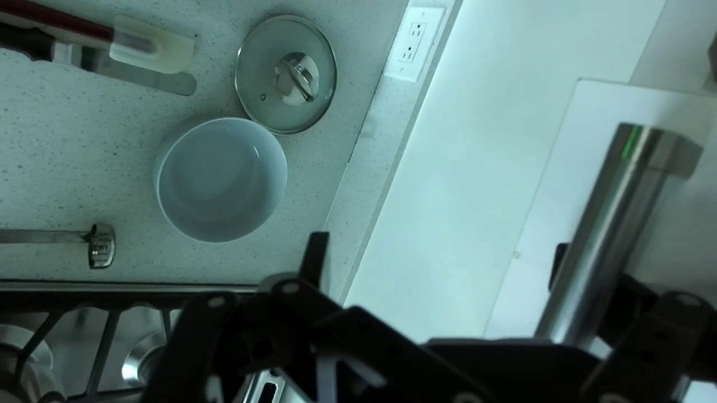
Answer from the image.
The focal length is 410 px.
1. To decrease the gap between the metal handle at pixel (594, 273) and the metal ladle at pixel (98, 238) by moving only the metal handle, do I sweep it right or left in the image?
Left.
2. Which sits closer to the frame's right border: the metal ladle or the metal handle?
The metal handle.
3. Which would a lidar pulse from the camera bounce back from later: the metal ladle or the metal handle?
The metal ladle.
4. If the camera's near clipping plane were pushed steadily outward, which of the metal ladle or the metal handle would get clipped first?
The metal handle.
